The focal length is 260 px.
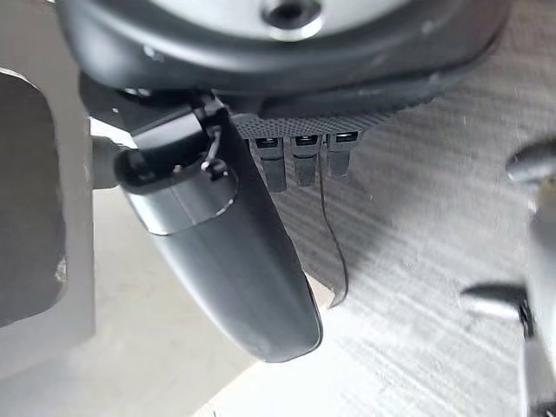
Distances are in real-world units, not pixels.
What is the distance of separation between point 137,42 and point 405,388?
849mm

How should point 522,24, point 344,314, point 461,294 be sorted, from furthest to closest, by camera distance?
point 344,314
point 461,294
point 522,24

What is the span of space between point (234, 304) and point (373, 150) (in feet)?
2.07

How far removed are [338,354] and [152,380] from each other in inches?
21.32

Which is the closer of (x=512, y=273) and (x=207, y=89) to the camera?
(x=207, y=89)

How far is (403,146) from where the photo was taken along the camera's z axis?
1.920ft

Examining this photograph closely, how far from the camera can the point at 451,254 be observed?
562 millimetres

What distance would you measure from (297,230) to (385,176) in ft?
0.97

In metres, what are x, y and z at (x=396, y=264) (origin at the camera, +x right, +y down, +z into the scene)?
(0.285, 0.114, 0.632)

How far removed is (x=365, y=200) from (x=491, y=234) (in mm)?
256

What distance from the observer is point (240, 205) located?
0.199 ft

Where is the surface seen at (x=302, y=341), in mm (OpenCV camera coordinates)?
(8, 39, 82)

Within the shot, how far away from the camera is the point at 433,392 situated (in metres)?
0.62

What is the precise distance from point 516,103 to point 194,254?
2.086 ft

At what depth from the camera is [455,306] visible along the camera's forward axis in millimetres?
570

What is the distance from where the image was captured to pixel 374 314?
68.4cm

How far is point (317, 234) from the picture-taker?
75.0 cm

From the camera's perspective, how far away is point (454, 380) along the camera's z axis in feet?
1.93

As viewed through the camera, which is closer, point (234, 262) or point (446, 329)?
point (234, 262)

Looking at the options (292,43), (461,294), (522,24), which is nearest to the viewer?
(292,43)

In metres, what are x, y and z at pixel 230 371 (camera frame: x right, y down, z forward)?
(-0.085, 0.276, 0.468)

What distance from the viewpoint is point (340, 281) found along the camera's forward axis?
0.73m

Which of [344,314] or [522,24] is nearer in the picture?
[522,24]
